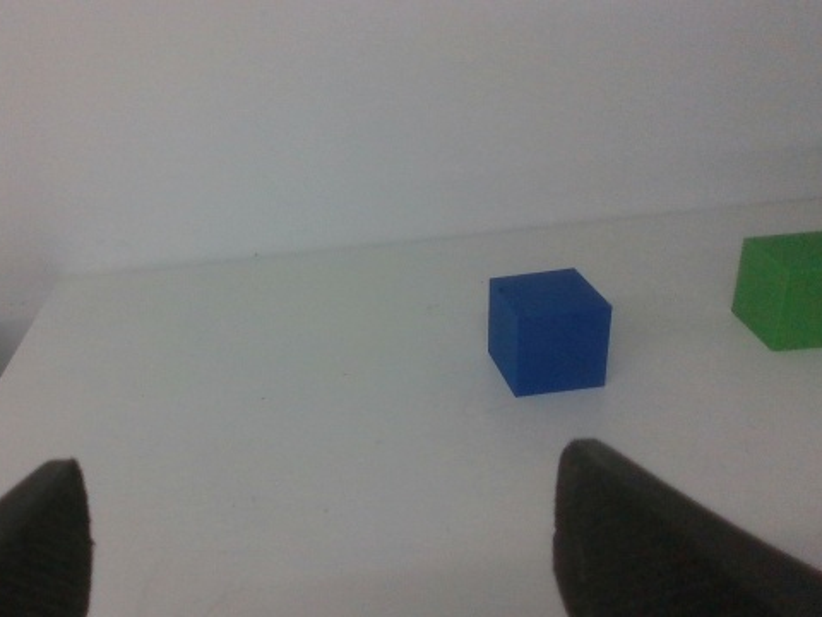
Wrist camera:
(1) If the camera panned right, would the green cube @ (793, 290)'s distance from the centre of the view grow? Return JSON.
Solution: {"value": "no"}
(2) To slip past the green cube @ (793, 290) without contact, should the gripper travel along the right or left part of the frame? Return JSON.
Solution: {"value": "left"}
